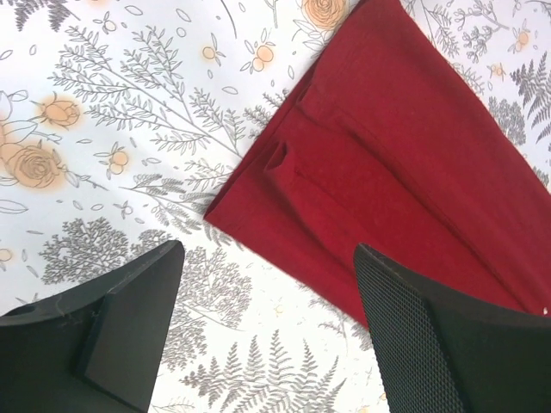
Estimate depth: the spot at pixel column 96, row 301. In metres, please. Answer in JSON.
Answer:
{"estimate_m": 0.082}
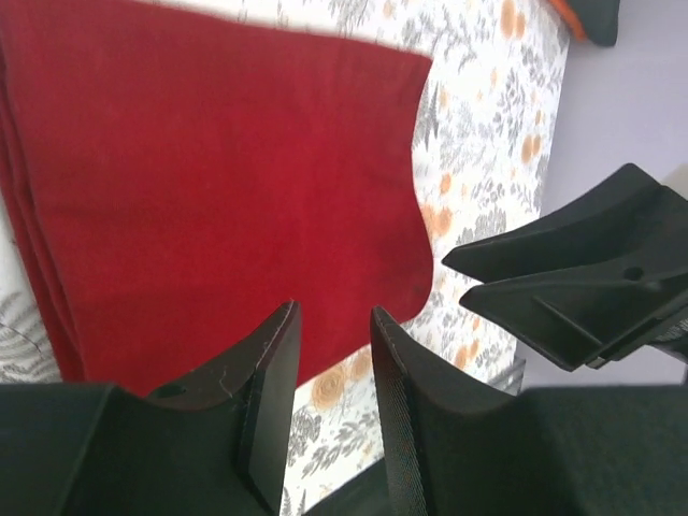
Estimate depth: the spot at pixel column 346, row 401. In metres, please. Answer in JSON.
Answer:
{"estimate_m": 0.362}
